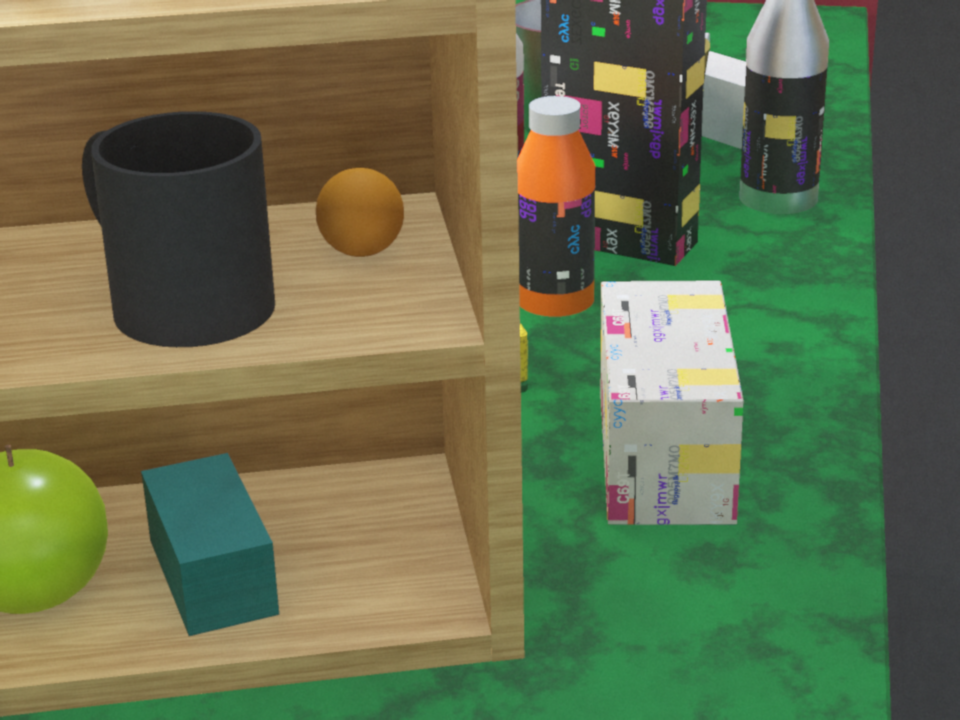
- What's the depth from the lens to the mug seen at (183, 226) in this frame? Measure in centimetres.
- 74.7 cm
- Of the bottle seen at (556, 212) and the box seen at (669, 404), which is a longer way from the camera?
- the bottle
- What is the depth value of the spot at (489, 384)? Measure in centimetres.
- 77.9 cm
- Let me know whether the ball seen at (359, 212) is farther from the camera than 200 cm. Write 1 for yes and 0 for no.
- 0
